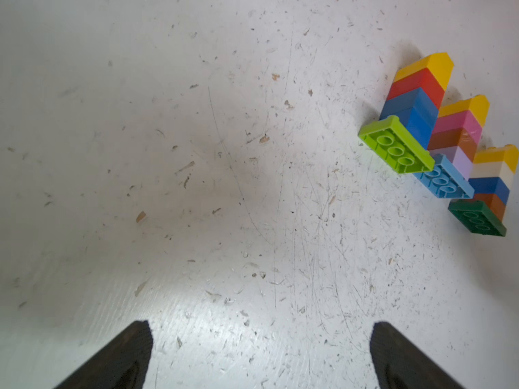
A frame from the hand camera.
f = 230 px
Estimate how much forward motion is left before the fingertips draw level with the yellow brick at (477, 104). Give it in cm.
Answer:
18.0
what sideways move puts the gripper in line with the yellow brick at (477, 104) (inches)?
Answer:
right 8.4
